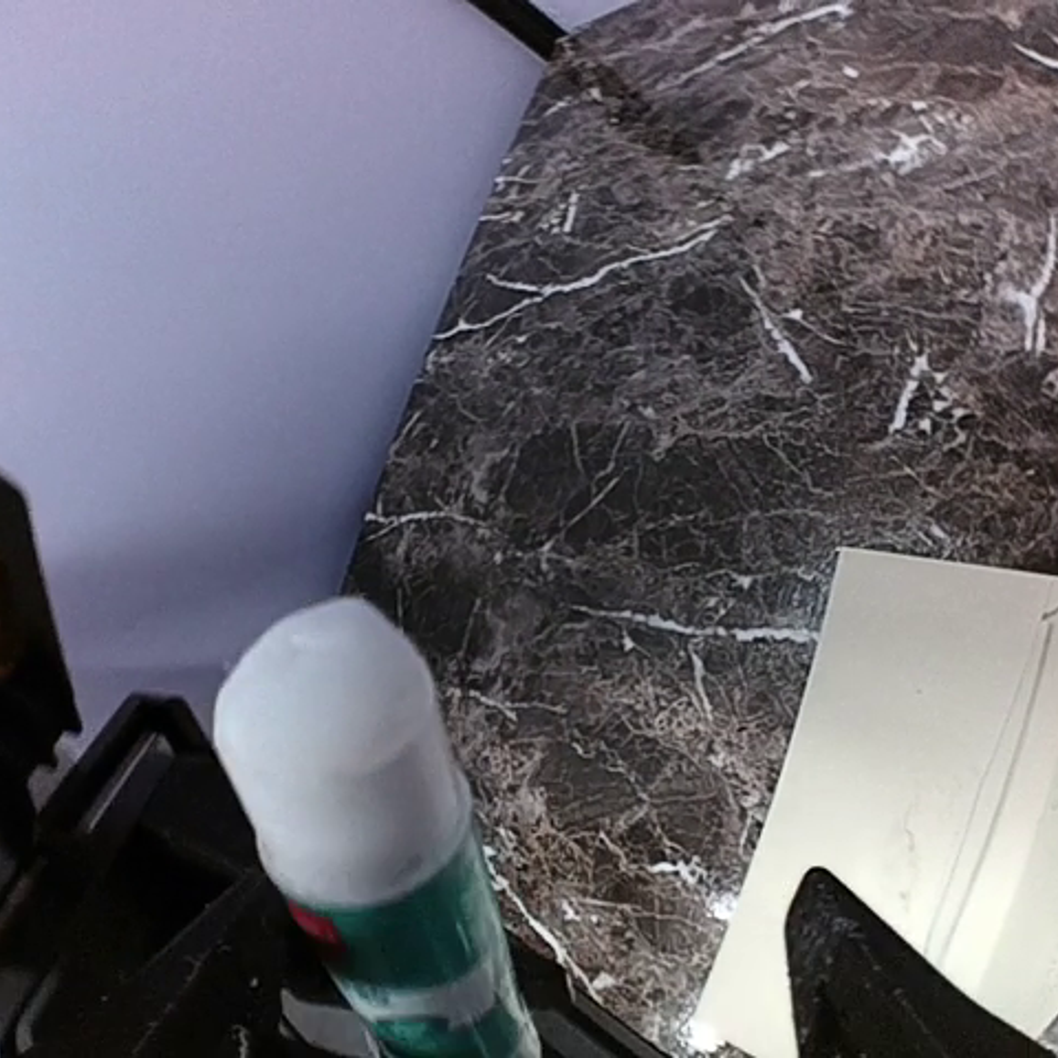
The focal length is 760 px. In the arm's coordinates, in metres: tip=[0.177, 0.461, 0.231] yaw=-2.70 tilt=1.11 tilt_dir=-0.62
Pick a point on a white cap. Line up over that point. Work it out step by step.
White cap: pixel (329, 737)
Going straight down, the gripper lands at: (535, 914)
Offset right in the picture ≈ 0.021 m, ignoring height (the point only appears left of the landing spot because of the viewpoint)
Offset up in the picture ≈ 0.016 m
Picture right, in the arm's axes = (cos(yaw), sin(yaw)) = (cos(-2.70), sin(-2.70)) = (-0.904, -0.427)
Picture up, in the arm's axes = (-sin(yaw), cos(yaw)) = (0.427, -0.904)
Move = offset right × picture right + offset up × picture up = 0.021 × (-0.904, -0.427) + 0.016 × (0.427, -0.904) = (-0.012, -0.023) m
New position = tip + move = (0.177, 0.461) + (-0.012, -0.023) = (0.165, 0.438) m
Length of the move = √((-0.012)² + (-0.023)²) = 0.026 m
Lined up already (within 0.02 m)? 0.026 ≥ 0.02, so no
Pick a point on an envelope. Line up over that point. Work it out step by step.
Envelope: pixel (953, 776)
Going straight down, the gripper lands at: (535, 914)
Offset right in the picture ≈ 0.006 m
Offset up in the picture ≈ 0.028 m
Picture right, in the arm's axes = (cos(yaw), sin(yaw)) = (cos(-2.70), sin(-2.70)) = (-0.904, -0.427)
Picture up, in the arm's axes = (-sin(yaw), cos(yaw)) = (0.427, -0.904)
Move = offset right × picture right + offset up × picture up = 0.006 × (-0.904, -0.427) + 0.028 × (0.427, -0.904) = (0.007, -0.028) m
New position = tip + move = (0.177, 0.461) + (0.007, -0.028) = (0.184, 0.433) m
Length of the move = √(0.007² + (-0.028)²) = 0.029 m
Lined up already (within 0.02 m)? 0.029 ≥ 0.02, so no
